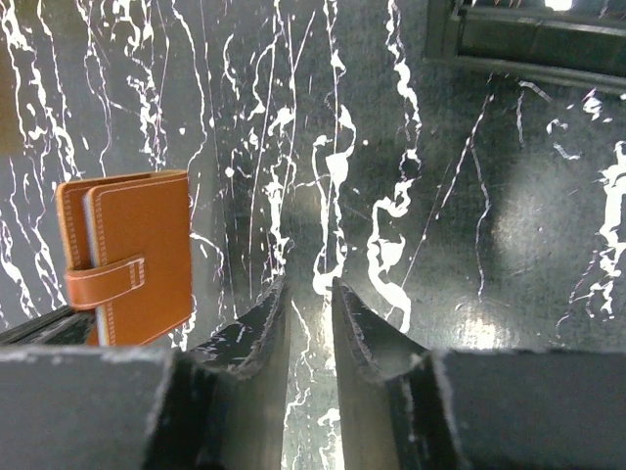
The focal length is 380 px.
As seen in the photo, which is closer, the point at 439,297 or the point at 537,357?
the point at 537,357

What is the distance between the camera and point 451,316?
231mm

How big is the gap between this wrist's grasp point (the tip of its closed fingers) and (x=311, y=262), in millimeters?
110

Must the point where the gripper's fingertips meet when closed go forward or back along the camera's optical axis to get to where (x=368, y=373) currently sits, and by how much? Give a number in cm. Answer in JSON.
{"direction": "back", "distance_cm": 8.2}

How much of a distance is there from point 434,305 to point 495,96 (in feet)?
0.401

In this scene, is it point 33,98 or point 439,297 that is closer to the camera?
point 439,297

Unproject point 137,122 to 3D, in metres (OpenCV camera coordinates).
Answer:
(-0.137, -0.089, 0.291)

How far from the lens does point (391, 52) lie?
21.4 cm

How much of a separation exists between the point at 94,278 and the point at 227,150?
0.120 m

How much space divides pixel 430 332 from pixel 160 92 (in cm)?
25.1

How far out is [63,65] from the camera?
0.308 m

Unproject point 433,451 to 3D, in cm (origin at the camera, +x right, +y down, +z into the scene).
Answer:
(1.3, 2.4, 4.3)

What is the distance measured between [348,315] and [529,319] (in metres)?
0.157

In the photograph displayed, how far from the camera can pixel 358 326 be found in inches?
3.74

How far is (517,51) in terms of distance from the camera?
0.617ft

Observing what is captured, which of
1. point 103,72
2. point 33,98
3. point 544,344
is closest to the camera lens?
point 544,344

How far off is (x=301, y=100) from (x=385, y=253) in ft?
0.356

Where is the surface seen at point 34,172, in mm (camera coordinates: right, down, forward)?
(-259, -61, 347)

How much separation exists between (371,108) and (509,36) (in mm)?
77

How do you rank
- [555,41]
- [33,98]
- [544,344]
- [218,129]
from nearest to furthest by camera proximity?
[555,41], [544,344], [218,129], [33,98]

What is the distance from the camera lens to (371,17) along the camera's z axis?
8.43 inches

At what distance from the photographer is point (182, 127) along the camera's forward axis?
10.89 inches

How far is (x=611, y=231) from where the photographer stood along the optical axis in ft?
0.629

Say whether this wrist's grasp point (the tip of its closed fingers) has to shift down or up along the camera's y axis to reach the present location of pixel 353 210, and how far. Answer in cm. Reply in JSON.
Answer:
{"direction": "up", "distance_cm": 3.8}

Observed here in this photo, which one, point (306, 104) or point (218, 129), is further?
point (218, 129)

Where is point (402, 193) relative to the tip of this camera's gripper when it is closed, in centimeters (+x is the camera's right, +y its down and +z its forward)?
(5.2, -4.6, 7.8)

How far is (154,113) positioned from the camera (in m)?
0.283
